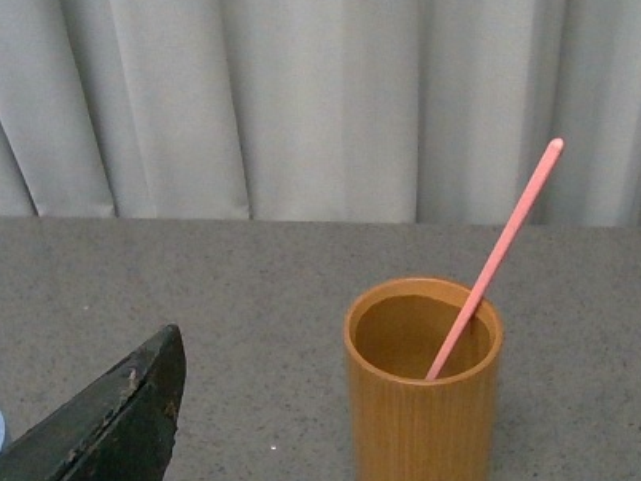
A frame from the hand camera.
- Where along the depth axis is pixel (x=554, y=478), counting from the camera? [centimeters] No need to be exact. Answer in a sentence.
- Measured from the camera, pixel (x=554, y=478) is 39cm away.
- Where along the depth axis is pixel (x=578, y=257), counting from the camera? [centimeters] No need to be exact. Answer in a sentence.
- The estimated depth of pixel (x=578, y=257) from the camera is 58cm.
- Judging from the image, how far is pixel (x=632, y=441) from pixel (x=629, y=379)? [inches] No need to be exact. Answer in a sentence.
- The actual distance between pixel (x=632, y=441) and pixel (x=629, y=379) is close to 2in.
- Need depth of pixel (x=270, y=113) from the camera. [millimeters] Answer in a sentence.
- Relative to the camera, pixel (x=270, y=113) sits at a depth of 610mm.
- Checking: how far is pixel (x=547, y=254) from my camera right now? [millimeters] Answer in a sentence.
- In camera coordinates, pixel (x=547, y=254) has a depth of 585mm.
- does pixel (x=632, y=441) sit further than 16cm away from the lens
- yes
